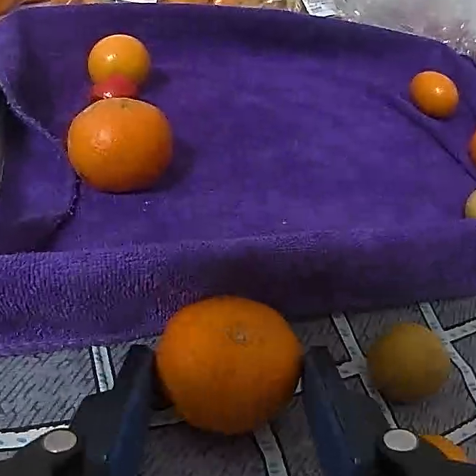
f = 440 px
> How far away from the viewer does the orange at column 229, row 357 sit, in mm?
Depth: 107 millimetres.
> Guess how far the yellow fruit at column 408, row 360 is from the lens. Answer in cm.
Roughly 12.7 centimetres from the viewpoint.
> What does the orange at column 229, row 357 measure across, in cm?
Something like 3.8 centimetres.
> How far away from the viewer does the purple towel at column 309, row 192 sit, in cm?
About 19.5 centimetres from the camera.
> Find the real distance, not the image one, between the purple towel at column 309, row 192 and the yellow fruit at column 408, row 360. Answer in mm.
The distance is about 93 millimetres.
